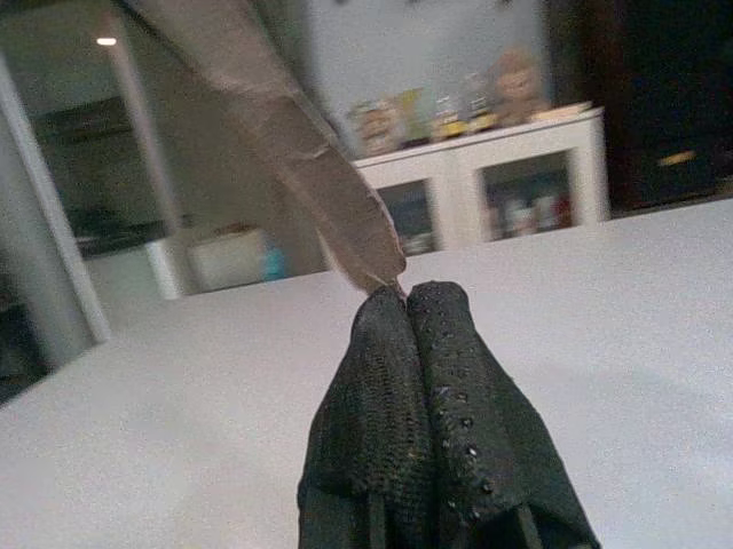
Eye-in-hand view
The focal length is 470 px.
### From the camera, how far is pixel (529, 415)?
6.6cm.

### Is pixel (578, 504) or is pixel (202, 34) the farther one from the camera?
Pixel (202, 34).

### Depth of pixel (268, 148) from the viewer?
10.6cm.

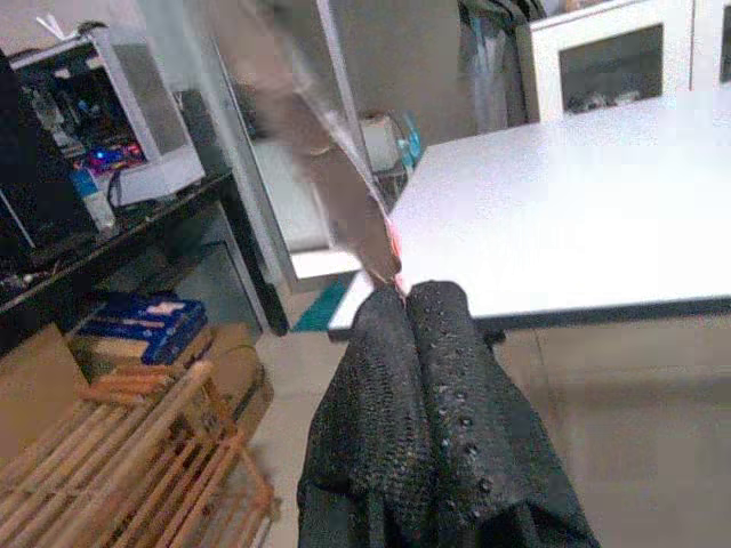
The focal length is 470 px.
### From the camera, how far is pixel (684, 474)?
91.5cm.

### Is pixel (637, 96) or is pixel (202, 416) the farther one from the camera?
Pixel (637, 96).

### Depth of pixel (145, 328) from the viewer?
108.2cm.

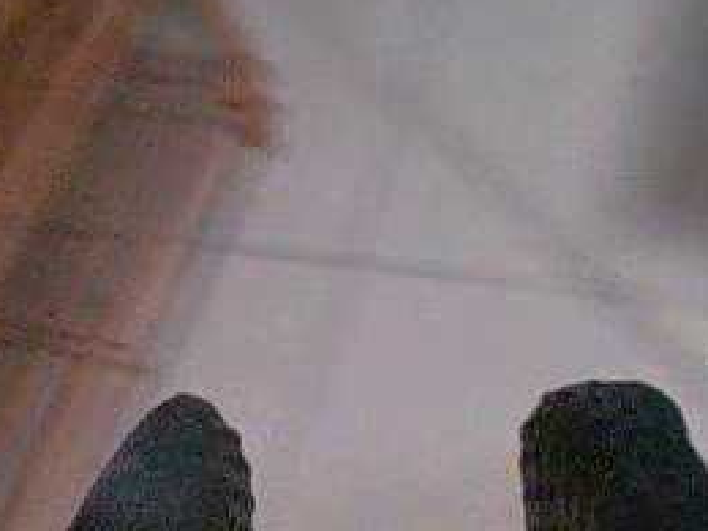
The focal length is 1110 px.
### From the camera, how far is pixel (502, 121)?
92.3cm.

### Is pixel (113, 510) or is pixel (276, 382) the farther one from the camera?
Pixel (276, 382).

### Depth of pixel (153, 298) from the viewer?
87.9cm.

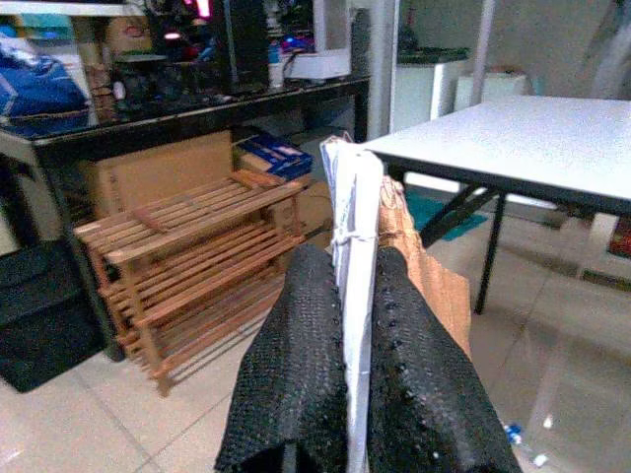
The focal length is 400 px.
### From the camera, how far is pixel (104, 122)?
105.6cm.

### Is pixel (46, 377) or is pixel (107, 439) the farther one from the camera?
Pixel (46, 377).

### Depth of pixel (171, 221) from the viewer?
104.2cm.

